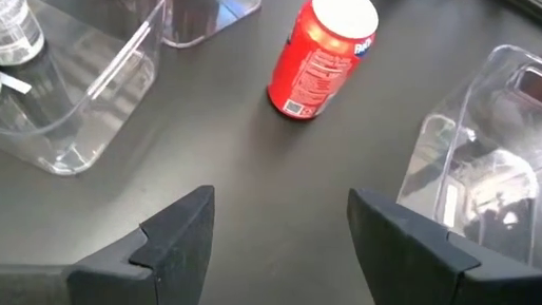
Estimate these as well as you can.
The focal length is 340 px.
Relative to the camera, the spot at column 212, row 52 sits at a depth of 14.6 in.
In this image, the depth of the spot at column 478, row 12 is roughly 20.7 in.
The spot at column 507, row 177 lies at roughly 15.8 in from the camera.
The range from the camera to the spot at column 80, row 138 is 9.7 in.
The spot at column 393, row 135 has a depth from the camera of 15.4 in.
